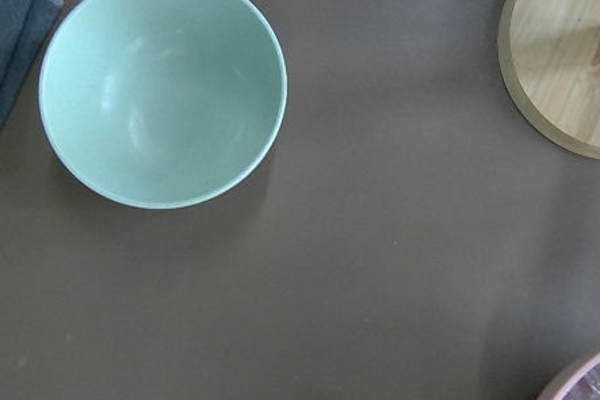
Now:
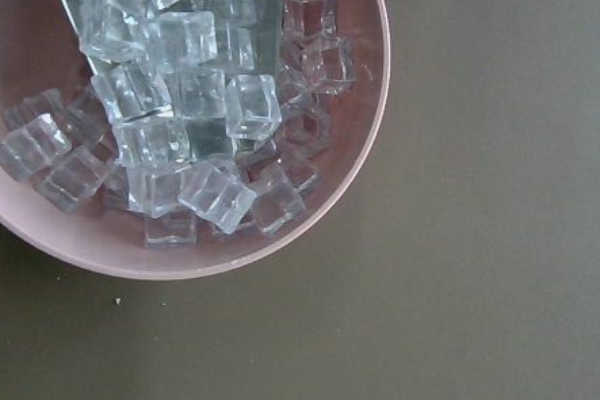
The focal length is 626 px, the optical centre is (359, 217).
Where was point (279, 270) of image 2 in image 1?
out of view
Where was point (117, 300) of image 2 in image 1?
out of view
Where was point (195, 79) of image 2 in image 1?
out of view
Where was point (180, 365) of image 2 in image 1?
out of view
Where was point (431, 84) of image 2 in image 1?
out of view
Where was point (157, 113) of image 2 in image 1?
out of view
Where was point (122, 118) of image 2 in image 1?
out of view
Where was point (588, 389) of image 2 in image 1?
out of view
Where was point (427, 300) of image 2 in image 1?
out of view
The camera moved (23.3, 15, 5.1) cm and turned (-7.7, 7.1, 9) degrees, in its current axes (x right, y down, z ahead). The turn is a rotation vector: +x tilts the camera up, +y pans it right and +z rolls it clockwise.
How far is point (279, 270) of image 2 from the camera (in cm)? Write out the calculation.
In image 1: out of view, so can't triangulate
Estimated depth ≈ 37.2 cm
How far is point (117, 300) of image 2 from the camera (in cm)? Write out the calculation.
In image 1: out of view, so can't triangulate
Estimated depth ≈ 35.9 cm
